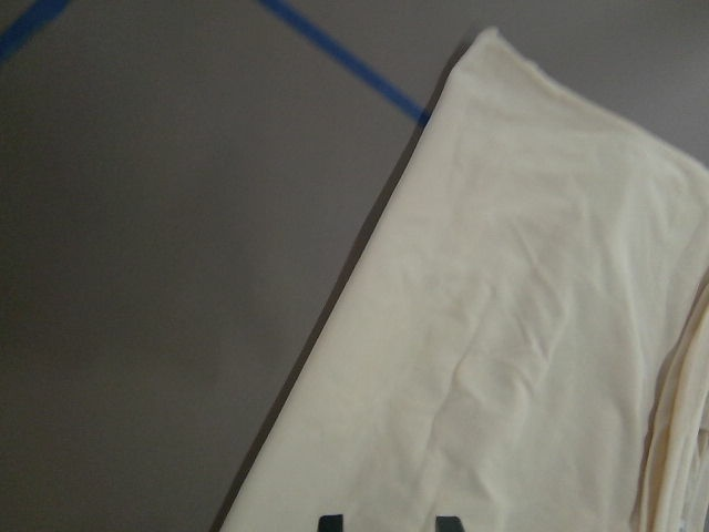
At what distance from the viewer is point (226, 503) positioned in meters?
0.212

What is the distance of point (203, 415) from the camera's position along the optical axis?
207mm

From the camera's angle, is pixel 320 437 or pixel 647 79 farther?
pixel 647 79

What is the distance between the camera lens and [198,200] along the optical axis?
213mm

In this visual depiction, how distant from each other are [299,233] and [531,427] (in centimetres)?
16.7

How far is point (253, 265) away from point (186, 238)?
29mm

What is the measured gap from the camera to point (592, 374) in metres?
0.303

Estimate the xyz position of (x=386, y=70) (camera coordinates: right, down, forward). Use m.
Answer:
(0.015, -0.097, 0.252)

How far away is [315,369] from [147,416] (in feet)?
0.237

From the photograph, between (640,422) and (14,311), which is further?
(640,422)

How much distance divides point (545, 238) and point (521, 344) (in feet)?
0.207

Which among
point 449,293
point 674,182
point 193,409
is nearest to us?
point 193,409

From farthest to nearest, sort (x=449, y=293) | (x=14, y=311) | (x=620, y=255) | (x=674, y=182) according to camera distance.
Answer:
(x=674, y=182)
(x=620, y=255)
(x=449, y=293)
(x=14, y=311)

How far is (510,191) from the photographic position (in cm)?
28.8

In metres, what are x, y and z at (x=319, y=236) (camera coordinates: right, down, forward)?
(-0.016, -0.015, 0.232)

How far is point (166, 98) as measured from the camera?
0.212 meters

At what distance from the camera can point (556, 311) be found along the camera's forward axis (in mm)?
294

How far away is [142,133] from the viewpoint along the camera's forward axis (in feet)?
0.680

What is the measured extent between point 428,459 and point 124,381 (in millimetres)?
145

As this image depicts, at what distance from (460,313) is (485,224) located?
5.1 centimetres

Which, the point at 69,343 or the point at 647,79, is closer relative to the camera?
the point at 69,343

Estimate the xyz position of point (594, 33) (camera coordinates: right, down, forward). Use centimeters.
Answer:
(14.9, -14.6, 31.9)

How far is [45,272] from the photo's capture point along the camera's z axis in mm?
188
